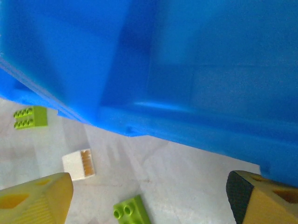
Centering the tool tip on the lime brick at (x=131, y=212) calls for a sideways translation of 16mm left.
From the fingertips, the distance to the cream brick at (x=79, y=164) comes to 138mm.
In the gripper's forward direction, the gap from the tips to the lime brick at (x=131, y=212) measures 40mm.
